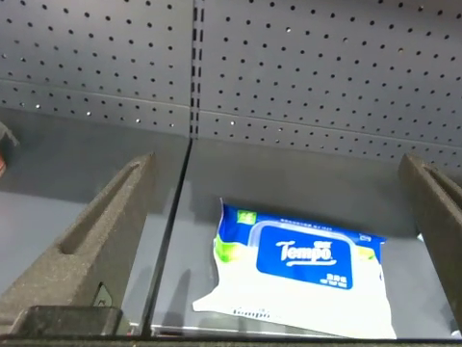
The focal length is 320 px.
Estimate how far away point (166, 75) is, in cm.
43.6
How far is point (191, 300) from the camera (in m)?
0.319
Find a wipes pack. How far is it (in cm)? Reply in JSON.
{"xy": [302, 280], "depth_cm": 29.9}
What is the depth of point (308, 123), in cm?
48.8
